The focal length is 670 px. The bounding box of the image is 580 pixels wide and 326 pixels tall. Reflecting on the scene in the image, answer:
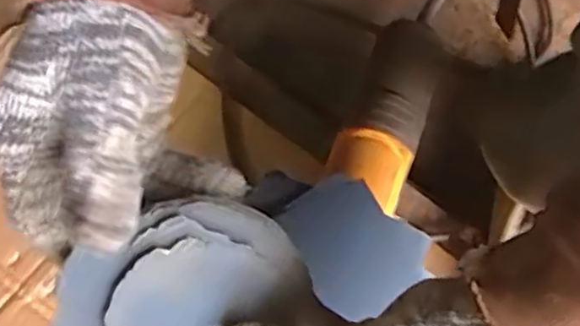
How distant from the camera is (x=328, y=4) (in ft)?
2.075

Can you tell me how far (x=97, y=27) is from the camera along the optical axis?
301 mm

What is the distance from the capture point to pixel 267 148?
21.74 inches

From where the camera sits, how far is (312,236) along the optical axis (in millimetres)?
429

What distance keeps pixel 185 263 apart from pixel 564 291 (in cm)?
17.1

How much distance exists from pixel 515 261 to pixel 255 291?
0.405 ft

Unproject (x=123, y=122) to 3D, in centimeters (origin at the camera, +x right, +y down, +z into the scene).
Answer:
(-6.9, -1.6, 30.2)

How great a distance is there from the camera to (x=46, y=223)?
32.4 cm

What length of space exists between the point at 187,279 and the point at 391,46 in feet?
0.909

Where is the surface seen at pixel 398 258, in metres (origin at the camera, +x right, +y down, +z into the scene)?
(0.071, 0.062, 0.425)

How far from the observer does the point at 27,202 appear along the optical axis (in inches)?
12.65

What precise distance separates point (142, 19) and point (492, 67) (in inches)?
14.78

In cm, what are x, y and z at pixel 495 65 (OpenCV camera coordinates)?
(18.5, -8.6, 59.9)

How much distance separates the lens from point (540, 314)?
25.5 centimetres

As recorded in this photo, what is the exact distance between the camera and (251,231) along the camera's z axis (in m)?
0.340

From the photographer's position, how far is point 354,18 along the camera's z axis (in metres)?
0.639
